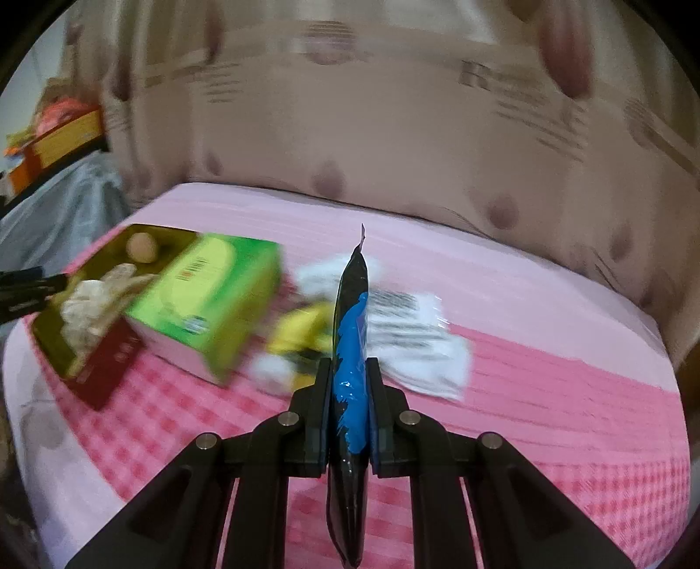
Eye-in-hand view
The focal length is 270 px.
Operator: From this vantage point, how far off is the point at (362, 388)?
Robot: 3.9 in
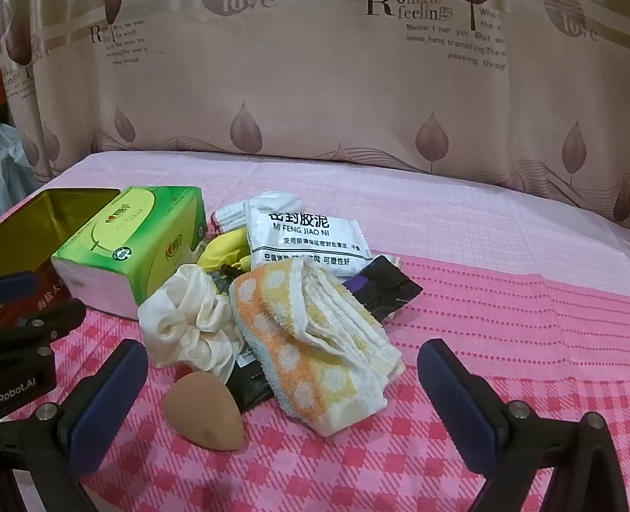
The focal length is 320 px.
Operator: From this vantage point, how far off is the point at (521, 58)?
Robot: 12.7 in
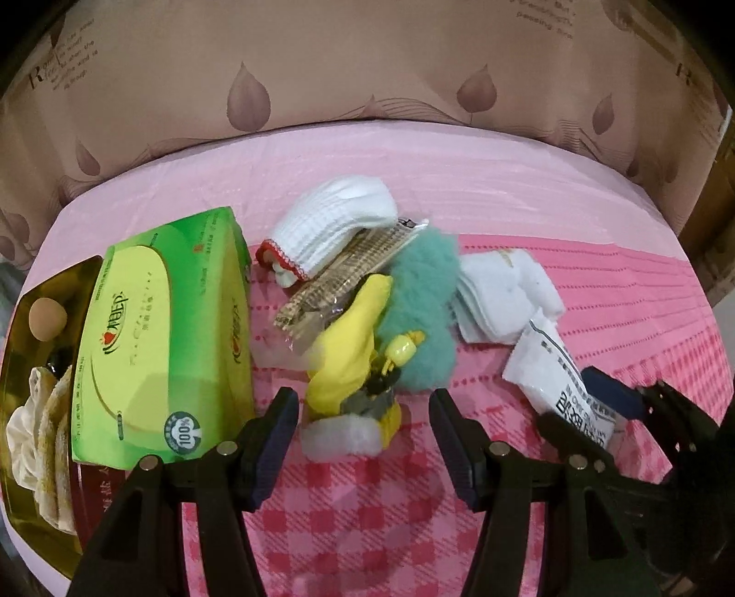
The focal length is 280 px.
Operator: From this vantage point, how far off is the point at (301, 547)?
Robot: 4.1 in
